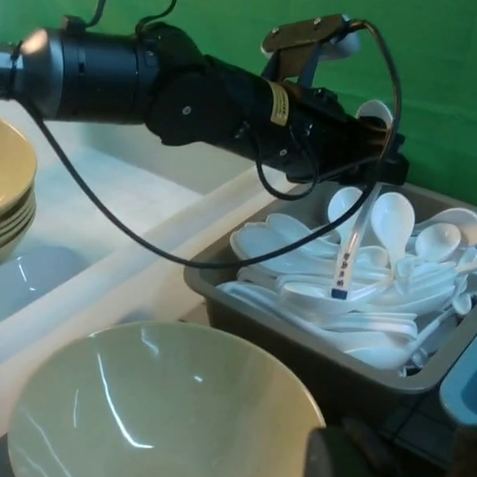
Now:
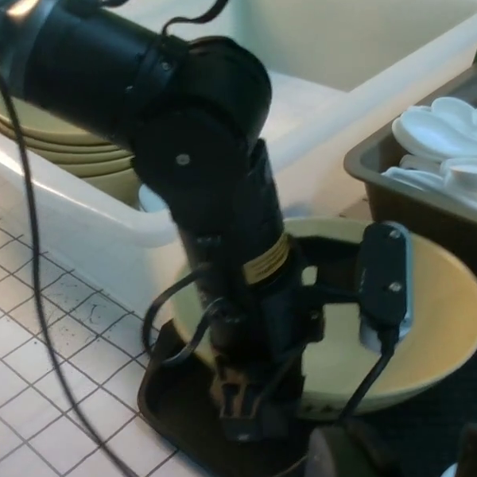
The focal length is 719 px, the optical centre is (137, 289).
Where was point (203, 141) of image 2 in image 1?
moved
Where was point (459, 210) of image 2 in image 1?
[291, 332]
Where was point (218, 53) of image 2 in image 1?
moved
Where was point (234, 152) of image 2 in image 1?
moved
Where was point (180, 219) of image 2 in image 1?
moved
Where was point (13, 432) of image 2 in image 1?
out of view
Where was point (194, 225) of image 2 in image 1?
moved
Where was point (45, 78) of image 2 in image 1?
moved
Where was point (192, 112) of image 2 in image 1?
moved
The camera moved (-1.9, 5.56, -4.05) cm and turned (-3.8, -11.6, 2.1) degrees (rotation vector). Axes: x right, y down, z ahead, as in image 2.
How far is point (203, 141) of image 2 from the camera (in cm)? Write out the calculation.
Same point in image 1: it moved, so can't triangulate
Estimated depth: about 34.7 cm
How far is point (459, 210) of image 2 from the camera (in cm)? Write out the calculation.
Same point in image 1: (291, 332)
Lens distortion: small
Corrected for the turn = (291, 332) rotated by (3.8, 11.6, -2.1) degrees = (453, 277)
Shift in y = 277 - 210 = 67 px
Pixels from centre = 277 - 289 = -12 px
Depth = (focal length * move down - pixels from centre * move ahead) / shift = (719 * 5.56 - (-12) * (-4.05)) / 67 = (3997.64 - 48.6) / 67 = 3949.04 / 67 = 58.9 cm
